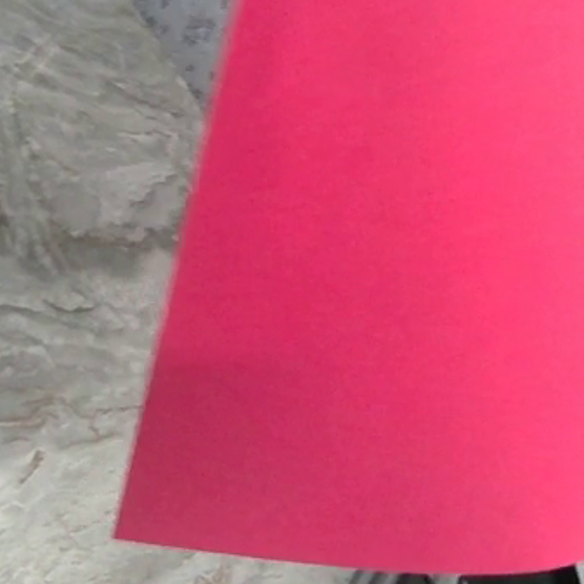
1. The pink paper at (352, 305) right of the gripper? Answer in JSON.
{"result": true}
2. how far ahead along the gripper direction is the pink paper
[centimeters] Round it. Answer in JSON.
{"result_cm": 4}
